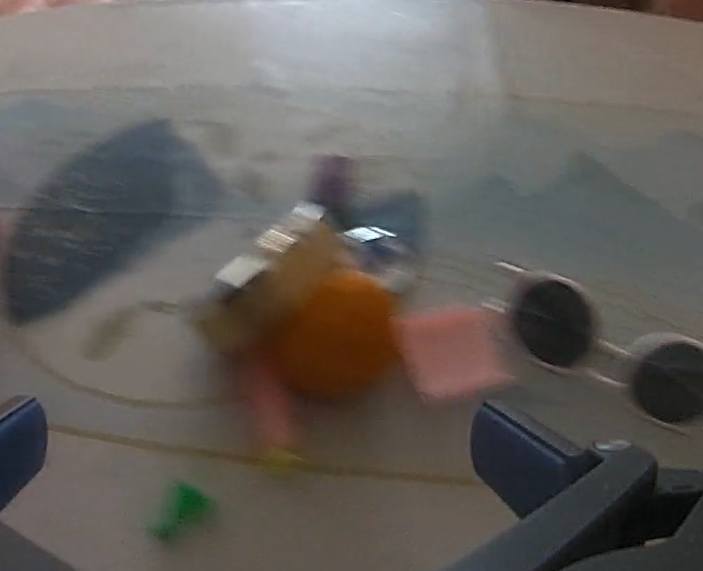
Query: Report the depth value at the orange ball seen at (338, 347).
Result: approximately 0.252 m
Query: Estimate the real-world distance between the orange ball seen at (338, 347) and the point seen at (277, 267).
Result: approximately 0.039 m
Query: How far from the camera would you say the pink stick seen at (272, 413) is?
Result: approximately 0.263 m
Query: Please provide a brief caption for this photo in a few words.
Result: Gripper above assorted colourful objects
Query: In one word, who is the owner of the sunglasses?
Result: Unknown
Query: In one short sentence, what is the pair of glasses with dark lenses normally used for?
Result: It is normally worn to protect the eyes from bright sunlight.
